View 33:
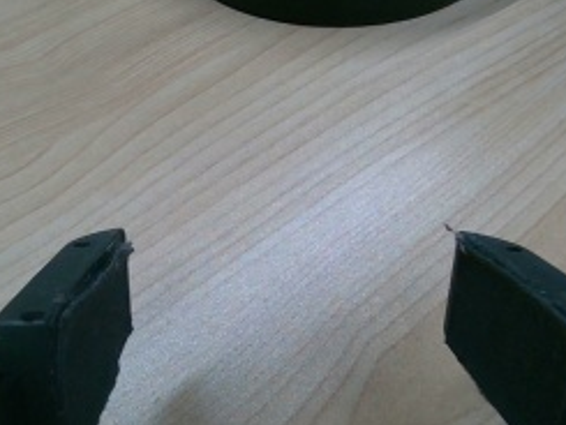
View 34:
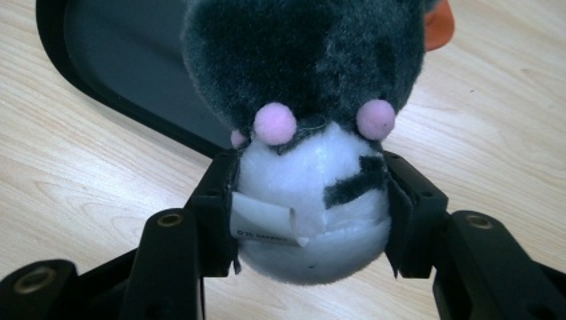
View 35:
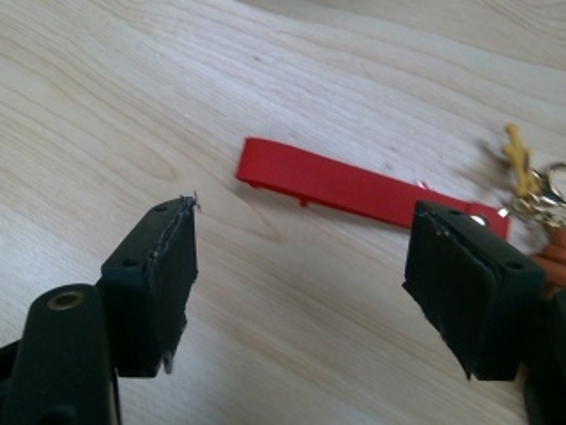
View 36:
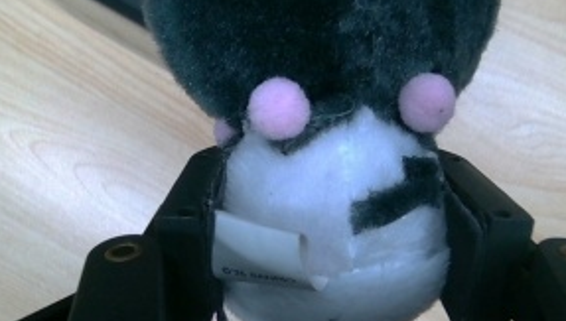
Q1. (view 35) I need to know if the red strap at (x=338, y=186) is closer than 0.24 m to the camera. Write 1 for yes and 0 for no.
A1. 1

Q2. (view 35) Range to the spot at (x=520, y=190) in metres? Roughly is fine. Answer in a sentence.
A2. Relative to the camera, the spot at (x=520, y=190) sits at a depth of 0.16 m.

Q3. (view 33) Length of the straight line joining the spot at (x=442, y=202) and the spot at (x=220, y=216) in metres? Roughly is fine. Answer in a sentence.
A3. Measured point to point, the spot at (x=442, y=202) and the spot at (x=220, y=216) are 0.07 m apart.

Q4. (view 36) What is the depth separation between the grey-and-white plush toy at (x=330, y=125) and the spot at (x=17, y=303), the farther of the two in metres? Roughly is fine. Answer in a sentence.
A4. From the camera, the spot at (x=17, y=303) is more distant than the grey-and-white plush toy at (x=330, y=125) by 0.19 m.

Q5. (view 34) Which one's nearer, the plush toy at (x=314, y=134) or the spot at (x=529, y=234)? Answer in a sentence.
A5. In the comparison between the plush toy at (x=314, y=134) and the spot at (x=529, y=234), the closer to the camera is the plush toy at (x=314, y=134).

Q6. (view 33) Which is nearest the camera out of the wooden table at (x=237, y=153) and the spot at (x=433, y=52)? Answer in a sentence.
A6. Depth-wise, of the wooden table at (x=237, y=153) and the spot at (x=433, y=52), the nearer is the wooden table at (x=237, y=153).

